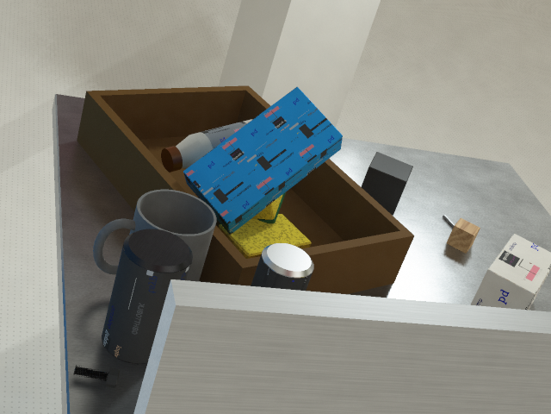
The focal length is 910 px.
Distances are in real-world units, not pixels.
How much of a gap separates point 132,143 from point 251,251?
0.20 meters

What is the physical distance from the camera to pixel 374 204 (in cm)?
114.3

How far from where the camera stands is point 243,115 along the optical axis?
1.34 metres

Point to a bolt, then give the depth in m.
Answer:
[103,376], 0.854 m

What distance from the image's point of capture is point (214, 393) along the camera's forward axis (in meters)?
0.48

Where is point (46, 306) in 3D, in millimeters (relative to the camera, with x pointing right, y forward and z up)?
(-528, 2107, -229)

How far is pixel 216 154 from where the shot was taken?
41.86 inches

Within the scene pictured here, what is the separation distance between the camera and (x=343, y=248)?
3.395 feet

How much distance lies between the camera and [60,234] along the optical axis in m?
1.04

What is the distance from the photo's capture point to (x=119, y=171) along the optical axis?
1136mm

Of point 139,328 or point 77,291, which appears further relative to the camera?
point 77,291

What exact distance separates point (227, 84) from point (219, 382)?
2.52m

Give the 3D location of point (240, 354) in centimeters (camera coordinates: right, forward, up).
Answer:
(-1.8, 46.6, -7.6)

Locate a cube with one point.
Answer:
(386, 180)

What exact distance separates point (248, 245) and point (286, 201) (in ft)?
0.61

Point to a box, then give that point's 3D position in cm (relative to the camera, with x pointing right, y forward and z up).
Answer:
(515, 275), at (29.0, 108.8, -8.3)

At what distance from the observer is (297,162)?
1059 millimetres

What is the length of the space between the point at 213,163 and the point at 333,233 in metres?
0.22

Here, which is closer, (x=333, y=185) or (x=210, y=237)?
(x=210, y=237)

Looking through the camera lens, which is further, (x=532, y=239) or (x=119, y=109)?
(x=532, y=239)
